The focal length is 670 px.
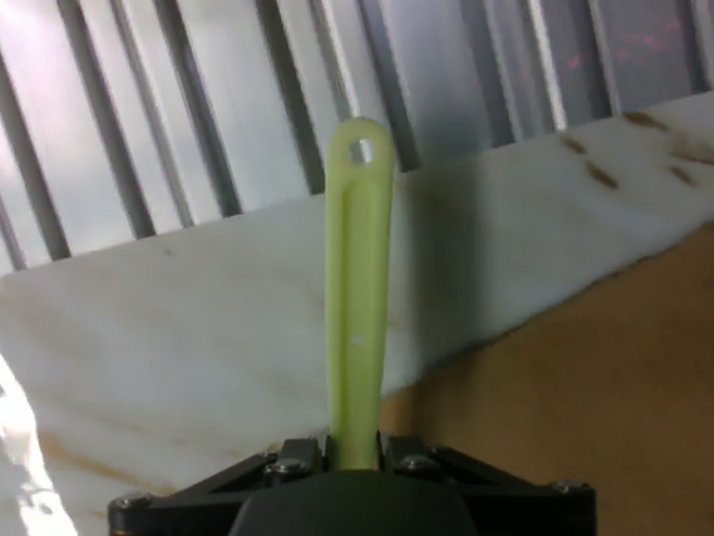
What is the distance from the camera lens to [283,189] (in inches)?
11.27

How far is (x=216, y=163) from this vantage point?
28.7 cm

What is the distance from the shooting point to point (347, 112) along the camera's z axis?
0.913ft

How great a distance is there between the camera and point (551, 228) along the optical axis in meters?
0.28

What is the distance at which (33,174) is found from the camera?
29.3 centimetres

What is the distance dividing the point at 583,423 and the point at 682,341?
2.07 inches

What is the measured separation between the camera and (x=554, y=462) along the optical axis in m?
0.29

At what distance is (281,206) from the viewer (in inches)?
11.31

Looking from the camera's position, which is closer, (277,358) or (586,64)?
(586,64)

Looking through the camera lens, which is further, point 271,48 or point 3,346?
point 3,346

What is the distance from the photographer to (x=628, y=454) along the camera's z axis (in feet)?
0.94

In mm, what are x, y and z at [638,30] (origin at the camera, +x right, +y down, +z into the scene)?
(111, -93, 263)

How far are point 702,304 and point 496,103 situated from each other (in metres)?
0.12

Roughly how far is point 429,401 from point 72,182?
181 millimetres

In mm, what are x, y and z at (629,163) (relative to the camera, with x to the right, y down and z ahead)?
(111, -42, 272)

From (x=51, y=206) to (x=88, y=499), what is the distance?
0.14 meters

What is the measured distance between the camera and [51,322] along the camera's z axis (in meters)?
0.30

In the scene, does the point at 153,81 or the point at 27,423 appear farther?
the point at 27,423

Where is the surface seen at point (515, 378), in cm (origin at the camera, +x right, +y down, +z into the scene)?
(6.8, 4.7, 28.7)

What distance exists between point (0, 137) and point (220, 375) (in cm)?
13.9

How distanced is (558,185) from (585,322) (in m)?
0.06
